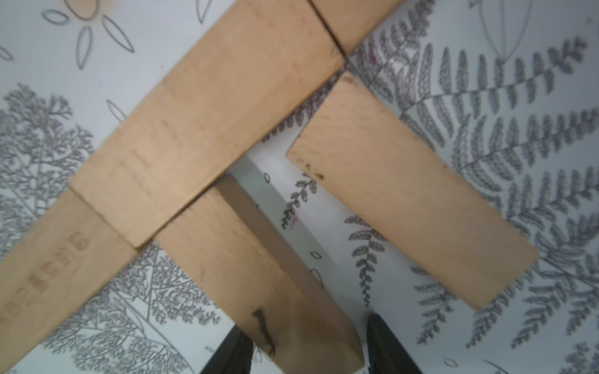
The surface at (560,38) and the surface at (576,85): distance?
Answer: Looks like 1.4 centimetres.
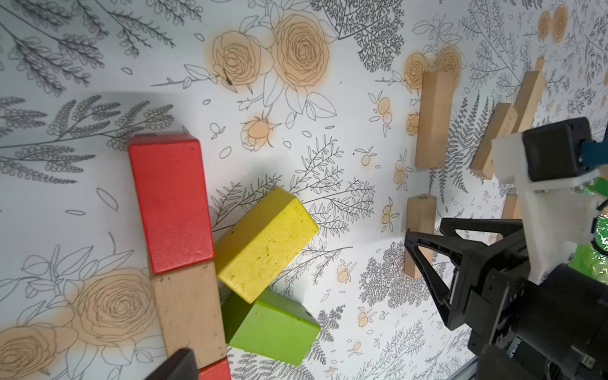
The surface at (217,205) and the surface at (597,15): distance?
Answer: Looks like 54.8 centimetres.
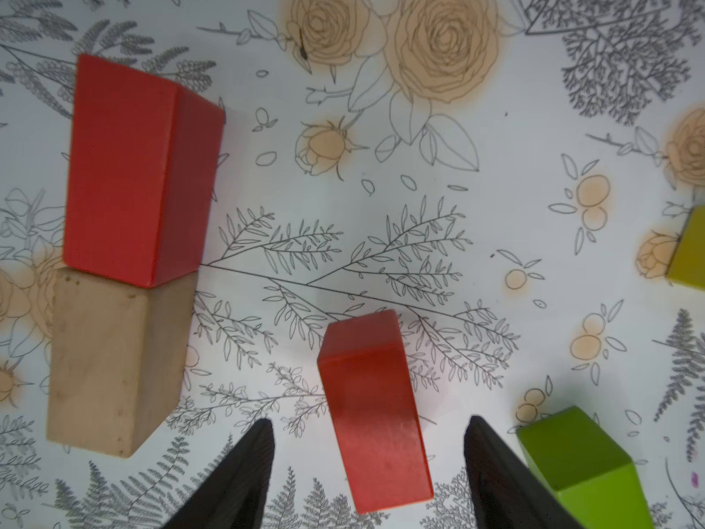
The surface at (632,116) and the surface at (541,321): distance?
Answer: Looks like 7.9 centimetres.
